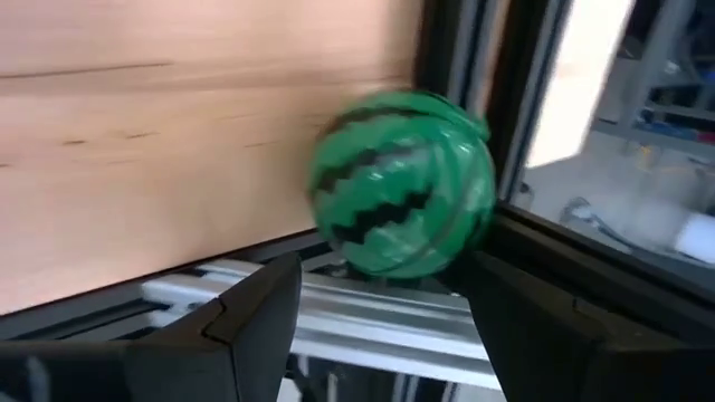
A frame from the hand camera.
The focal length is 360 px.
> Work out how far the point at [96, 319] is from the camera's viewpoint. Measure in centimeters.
11.1 cm
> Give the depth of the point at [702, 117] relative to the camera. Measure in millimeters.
1740 mm
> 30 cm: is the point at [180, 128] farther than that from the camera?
nope
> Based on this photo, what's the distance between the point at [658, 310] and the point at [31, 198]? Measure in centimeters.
16.0 cm
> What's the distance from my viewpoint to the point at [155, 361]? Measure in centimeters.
4.0 cm
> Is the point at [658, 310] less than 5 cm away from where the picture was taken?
nope
